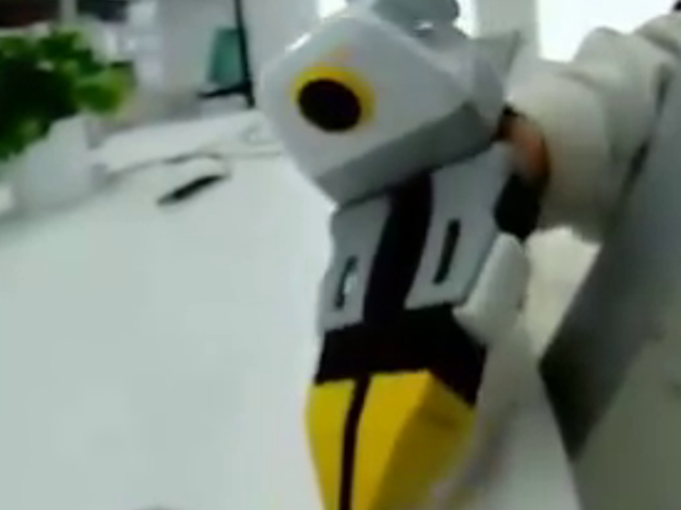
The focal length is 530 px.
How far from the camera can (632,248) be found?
0.205 m

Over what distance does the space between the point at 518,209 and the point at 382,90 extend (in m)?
0.058

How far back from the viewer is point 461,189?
0.170 metres

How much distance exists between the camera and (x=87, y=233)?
1.743ft

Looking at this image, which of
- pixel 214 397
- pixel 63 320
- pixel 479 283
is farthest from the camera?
pixel 63 320

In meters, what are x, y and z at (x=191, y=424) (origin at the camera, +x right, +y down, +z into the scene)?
(-0.064, 0.071, 0.210)

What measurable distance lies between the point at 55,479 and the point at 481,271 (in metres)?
0.183

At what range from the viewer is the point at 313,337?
0.892 ft

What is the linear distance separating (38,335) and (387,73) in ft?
0.931

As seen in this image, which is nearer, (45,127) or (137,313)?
(137,313)

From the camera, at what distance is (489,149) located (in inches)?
6.83

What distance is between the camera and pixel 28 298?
1.232 feet

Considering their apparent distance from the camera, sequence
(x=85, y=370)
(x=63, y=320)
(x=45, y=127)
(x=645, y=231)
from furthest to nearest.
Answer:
1. (x=45, y=127)
2. (x=63, y=320)
3. (x=85, y=370)
4. (x=645, y=231)

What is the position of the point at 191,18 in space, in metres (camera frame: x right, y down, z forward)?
(-1.404, -2.343, 4.628)

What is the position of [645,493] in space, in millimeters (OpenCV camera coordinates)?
(107, 78, 146)

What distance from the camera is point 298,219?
0.474 m

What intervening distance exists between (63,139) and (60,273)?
0.366m

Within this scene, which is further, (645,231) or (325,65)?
(645,231)

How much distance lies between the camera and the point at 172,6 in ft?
14.991

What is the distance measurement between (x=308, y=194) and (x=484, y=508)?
0.437m

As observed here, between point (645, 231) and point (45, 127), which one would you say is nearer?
point (645, 231)

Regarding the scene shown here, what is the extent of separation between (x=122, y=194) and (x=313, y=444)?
0.646 metres

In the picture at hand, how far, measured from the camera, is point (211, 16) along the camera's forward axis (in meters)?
4.534
